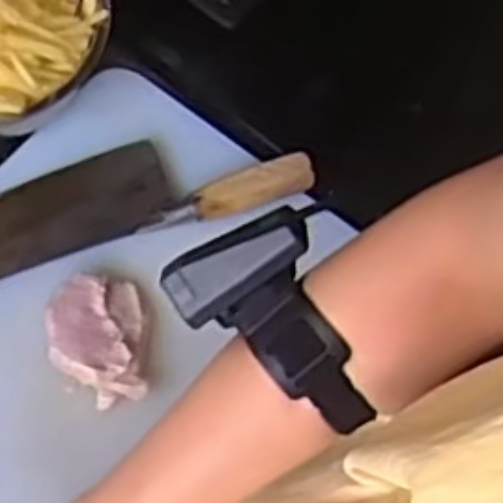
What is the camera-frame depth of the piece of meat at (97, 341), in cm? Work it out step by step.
Opposite edges: (99, 273), (100, 411)
Actual size across the view: about 9.4 cm
Size in pixels = sqrt((100 - 99)^2 + (411 - 273)^2) = 138 px
Focal length: about 1050 px
Depth = focal length * actual size / size in pixels = 1050 * 9.4 / 138 = 71.5 cm
